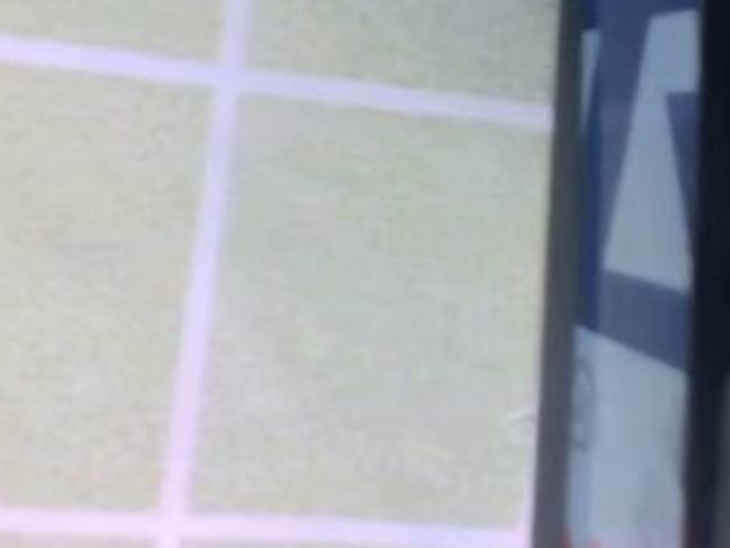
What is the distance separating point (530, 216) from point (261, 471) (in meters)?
0.043

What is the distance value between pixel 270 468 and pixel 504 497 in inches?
1.10

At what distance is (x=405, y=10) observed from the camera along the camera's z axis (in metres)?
0.165

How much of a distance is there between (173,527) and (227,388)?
17 millimetres

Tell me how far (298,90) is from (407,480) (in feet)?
0.155

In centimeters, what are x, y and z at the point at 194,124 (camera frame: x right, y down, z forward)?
(-1.9, -1.7, 16.2)

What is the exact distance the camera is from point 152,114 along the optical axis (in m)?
0.161

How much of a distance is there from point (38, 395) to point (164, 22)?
0.043 meters

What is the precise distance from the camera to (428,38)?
166 millimetres

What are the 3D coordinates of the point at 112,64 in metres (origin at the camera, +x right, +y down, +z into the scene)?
(-0.028, -0.023, 0.160)

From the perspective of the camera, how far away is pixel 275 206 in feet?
0.539

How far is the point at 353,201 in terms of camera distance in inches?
6.53

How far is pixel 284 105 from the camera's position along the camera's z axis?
6.44 inches

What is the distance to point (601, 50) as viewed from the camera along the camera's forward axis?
0.155m

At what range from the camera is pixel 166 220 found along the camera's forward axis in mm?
162

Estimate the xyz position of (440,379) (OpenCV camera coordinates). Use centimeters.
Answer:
(0.9, 1.2, 16.9)

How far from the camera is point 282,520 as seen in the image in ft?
0.551
